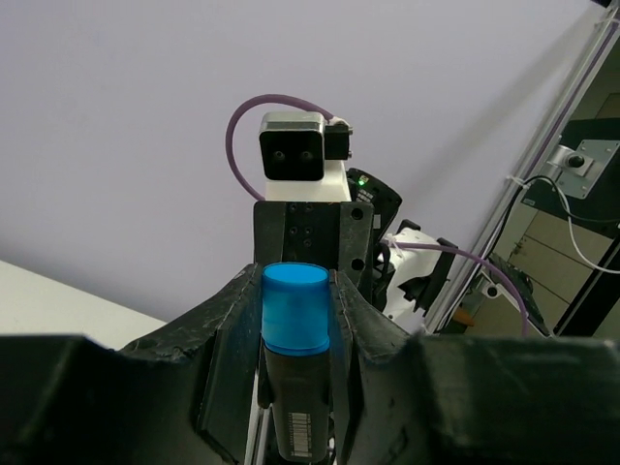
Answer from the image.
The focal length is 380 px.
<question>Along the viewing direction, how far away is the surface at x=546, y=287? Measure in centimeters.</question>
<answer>311.5 cm</answer>
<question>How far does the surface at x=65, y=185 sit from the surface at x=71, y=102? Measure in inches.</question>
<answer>6.4 in</answer>
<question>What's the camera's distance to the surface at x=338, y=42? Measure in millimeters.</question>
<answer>679 mm</answer>
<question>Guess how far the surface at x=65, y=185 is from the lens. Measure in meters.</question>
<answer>0.757 m</answer>
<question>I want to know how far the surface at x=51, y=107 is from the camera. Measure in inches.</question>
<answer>28.2 in</answer>
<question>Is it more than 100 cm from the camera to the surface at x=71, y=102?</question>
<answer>No</answer>
